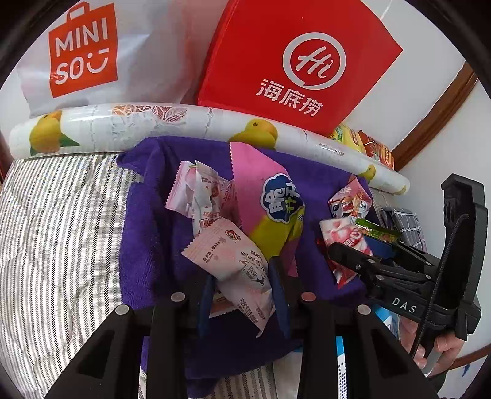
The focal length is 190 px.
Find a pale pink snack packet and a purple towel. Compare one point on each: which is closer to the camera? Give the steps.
Pale pink snack packet: pixel (222, 249), depth: about 10.6 cm
Purple towel: pixel (156, 233), depth: about 12.7 cm
Depths: 10.6 < 12.7
Closer: pale pink snack packet
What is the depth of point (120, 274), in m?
0.10
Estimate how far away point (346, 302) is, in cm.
19.1
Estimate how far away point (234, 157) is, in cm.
14.4
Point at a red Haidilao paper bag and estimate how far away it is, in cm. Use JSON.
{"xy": [295, 63], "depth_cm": 15.9}
